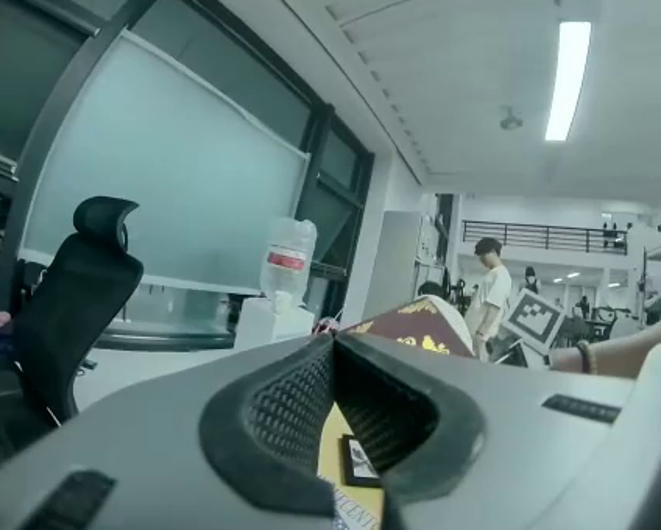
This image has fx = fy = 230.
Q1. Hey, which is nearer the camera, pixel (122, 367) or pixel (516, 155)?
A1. Pixel (122, 367)

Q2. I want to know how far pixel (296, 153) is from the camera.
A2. 5.7 ft

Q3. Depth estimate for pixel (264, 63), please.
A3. 4.4 ft

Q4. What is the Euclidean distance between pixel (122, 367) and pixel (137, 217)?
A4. 2.4 ft

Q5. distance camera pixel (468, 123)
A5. 6.5 ft

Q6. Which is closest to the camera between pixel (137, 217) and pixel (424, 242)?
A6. Pixel (137, 217)

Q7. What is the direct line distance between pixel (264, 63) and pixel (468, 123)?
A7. 6.7 ft

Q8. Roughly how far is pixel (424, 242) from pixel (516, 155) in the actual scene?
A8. 5.4 ft

